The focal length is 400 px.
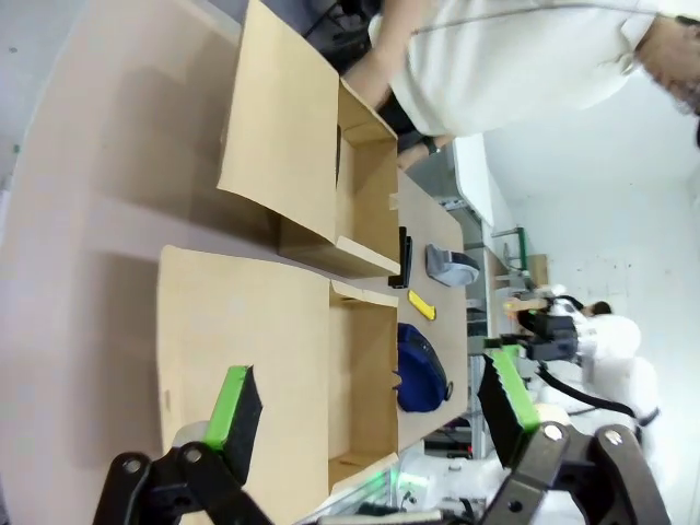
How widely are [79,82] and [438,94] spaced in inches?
26.86

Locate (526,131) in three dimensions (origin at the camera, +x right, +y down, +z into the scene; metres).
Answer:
(1.260, -0.972, 2.523)

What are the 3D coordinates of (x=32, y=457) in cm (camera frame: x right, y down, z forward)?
(-24.5, 14.6, 20.8)

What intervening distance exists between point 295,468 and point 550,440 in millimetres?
311

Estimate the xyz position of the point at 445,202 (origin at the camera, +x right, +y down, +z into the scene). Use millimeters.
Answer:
(416, -283, 1673)

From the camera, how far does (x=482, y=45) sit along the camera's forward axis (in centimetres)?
63.9

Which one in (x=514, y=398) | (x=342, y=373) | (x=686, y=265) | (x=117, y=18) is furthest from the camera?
(x=686, y=265)

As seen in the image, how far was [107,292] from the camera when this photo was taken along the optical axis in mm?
295

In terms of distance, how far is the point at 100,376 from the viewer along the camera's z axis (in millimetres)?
278

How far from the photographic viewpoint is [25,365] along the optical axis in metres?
0.222

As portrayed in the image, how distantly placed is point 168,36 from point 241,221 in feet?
0.766

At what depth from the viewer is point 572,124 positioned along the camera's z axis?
2358 mm

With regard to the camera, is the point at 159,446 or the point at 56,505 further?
the point at 159,446

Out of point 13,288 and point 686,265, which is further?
point 686,265

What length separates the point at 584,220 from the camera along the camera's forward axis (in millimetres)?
3097

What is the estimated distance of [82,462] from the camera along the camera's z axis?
0.246 meters

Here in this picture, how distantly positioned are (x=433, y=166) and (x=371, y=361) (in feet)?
4.131

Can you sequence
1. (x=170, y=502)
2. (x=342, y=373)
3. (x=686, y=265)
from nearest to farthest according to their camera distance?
(x=170, y=502) < (x=342, y=373) < (x=686, y=265)

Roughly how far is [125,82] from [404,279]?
589 mm

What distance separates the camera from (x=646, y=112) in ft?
6.669

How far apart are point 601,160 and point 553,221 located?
0.757 metres

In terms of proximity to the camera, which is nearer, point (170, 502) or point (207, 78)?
point (170, 502)

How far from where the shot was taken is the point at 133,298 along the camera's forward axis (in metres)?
0.317
